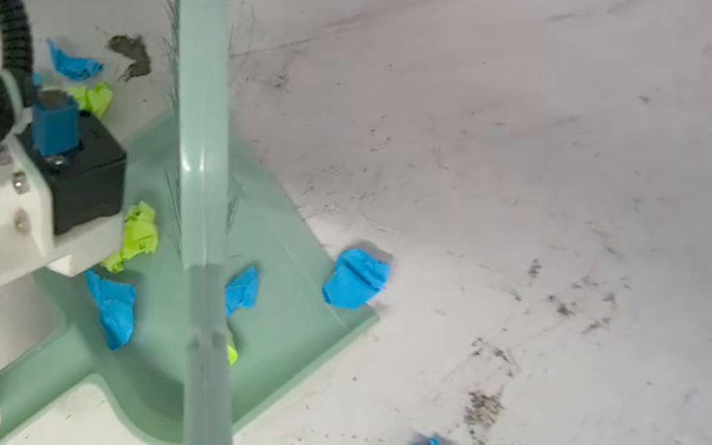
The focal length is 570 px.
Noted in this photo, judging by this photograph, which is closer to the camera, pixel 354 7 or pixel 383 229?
pixel 383 229

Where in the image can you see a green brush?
(203, 85)

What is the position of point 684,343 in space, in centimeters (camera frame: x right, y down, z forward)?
(14.1, 5.1, 30.8)

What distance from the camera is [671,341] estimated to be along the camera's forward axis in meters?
0.31

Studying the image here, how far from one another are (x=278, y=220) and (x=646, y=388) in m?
0.18

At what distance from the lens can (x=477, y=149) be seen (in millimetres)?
317

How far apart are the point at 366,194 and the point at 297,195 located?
3.5 cm

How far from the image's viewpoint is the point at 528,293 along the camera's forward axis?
1.000 ft

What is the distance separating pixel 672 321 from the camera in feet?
1.01

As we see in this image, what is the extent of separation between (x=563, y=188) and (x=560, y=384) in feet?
0.29

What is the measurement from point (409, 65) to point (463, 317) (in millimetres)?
126

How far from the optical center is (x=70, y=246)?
0.594 feet

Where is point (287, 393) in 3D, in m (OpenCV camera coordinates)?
(-0.036, 0.079, 0.282)

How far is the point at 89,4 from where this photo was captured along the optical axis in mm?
313

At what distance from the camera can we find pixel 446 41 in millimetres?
327

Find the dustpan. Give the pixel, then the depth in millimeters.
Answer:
[279, 340], 287 millimeters

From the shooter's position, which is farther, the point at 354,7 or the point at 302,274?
the point at 354,7

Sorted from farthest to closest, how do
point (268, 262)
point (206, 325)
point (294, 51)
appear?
point (294, 51)
point (268, 262)
point (206, 325)

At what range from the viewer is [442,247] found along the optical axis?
0.30 metres
